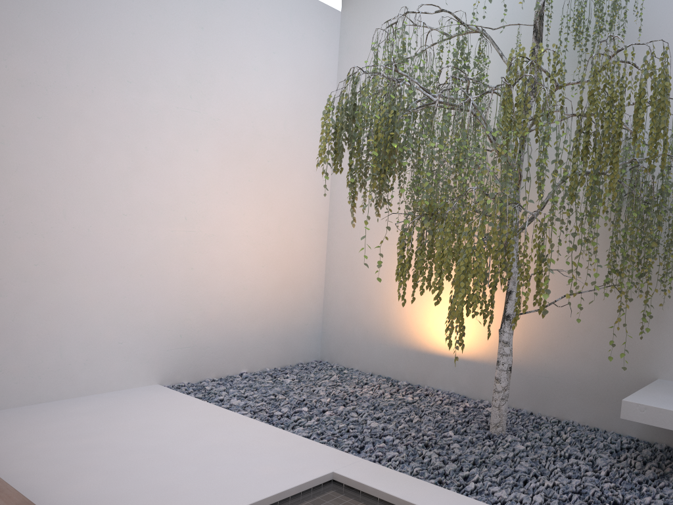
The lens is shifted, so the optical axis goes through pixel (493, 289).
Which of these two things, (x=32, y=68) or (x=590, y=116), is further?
(x=32, y=68)

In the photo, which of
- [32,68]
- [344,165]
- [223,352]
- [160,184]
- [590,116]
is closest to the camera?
[590,116]

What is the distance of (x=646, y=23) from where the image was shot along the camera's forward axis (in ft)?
11.6

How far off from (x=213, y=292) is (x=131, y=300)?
0.60 metres

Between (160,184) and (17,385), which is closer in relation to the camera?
(17,385)

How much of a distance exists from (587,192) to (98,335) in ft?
10.9

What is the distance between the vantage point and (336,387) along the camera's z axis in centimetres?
432

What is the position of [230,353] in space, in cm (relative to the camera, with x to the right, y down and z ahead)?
(-212, 52, 450)

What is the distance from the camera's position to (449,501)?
2.50 metres

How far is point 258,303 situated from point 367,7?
2734mm

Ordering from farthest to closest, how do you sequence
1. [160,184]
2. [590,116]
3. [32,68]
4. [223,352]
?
[223,352] → [160,184] → [32,68] → [590,116]

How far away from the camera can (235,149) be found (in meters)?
4.34

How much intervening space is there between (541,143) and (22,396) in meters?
3.45

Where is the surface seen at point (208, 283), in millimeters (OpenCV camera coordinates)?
(-2197, -48, 4281)

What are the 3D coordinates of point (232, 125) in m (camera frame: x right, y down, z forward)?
(-2.05, -1.28, 4.30)

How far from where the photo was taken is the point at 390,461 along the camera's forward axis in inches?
115

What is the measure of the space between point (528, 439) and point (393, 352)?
1.72 m

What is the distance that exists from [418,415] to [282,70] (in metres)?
3.09

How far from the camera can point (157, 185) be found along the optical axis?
12.7 ft

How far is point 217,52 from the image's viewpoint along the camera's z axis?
4142mm

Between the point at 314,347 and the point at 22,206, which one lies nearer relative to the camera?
the point at 22,206

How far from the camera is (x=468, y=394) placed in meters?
4.35

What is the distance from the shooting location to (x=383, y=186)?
2.97m
